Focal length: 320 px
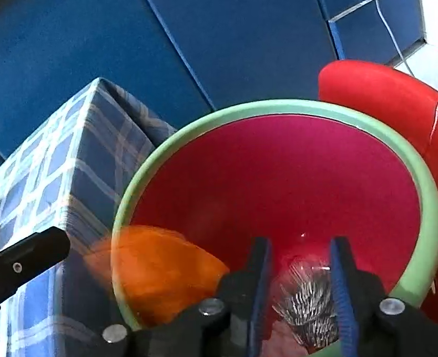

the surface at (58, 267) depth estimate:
19.7 centimeters
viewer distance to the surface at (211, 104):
77.3 centimeters
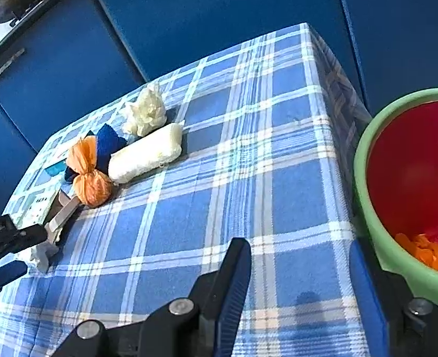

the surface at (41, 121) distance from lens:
73.2 centimeters
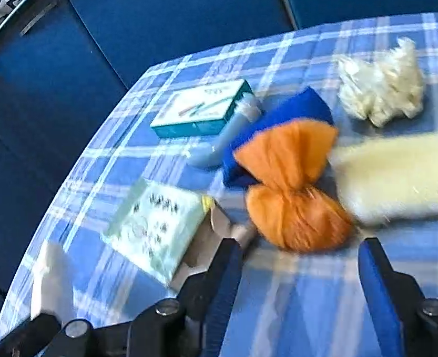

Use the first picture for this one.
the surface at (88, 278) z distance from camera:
21.2 centimeters
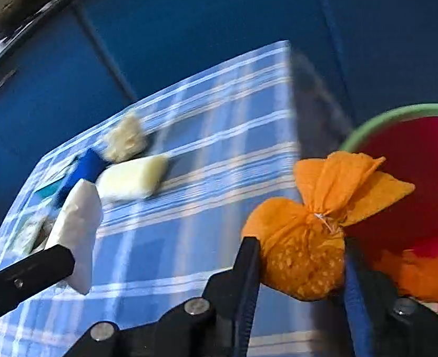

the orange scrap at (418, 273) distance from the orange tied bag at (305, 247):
35.2 centimeters
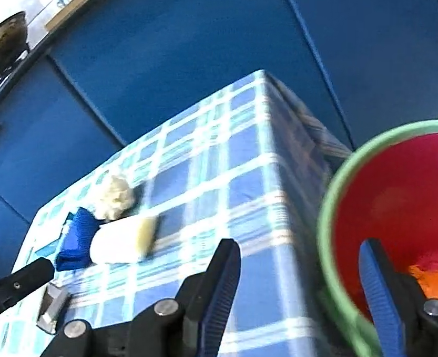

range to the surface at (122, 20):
55.5 centimeters
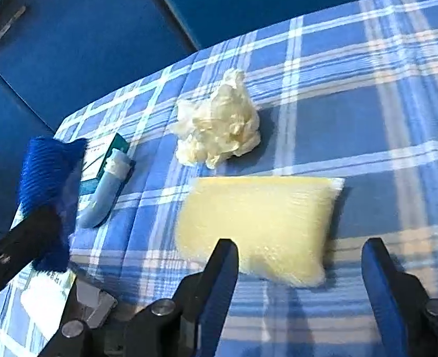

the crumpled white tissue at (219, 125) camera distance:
18.2 centimeters
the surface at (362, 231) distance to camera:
13.9 centimeters
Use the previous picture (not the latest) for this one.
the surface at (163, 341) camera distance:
7.2 centimeters
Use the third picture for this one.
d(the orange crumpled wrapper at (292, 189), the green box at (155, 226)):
9.1 centimeters
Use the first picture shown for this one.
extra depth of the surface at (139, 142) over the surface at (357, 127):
16.8 centimeters
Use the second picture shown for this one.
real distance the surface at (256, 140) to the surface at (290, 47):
16.7 centimeters
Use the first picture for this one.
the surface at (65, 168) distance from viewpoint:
27.6 centimeters
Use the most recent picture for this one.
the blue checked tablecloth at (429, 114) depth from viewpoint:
14.8 centimeters
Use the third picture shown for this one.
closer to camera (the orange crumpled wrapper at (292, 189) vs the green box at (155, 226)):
the orange crumpled wrapper
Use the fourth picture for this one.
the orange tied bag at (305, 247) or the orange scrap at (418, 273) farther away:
the orange scrap
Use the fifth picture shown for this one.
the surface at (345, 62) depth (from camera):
66.5 centimeters
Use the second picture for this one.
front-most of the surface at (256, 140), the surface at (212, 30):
the surface at (256, 140)
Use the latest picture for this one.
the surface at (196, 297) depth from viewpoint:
8.9 centimeters
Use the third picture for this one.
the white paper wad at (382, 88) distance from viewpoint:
16.6 centimeters
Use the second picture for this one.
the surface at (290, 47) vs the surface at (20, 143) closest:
the surface at (290, 47)
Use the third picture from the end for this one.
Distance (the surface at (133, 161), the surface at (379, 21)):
63.0 centimeters
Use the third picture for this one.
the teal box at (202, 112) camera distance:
27.0 centimeters
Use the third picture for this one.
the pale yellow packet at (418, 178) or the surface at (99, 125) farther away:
the surface at (99, 125)
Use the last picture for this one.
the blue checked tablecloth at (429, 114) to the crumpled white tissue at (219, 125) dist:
12.0 centimeters
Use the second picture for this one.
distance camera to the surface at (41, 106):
70.7 centimeters
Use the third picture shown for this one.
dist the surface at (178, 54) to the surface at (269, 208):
49.8 centimeters
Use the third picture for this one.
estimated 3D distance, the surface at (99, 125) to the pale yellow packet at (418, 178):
77.0 centimeters
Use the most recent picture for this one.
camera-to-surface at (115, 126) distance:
34.5 centimeters
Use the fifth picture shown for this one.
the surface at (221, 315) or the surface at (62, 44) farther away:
the surface at (62, 44)
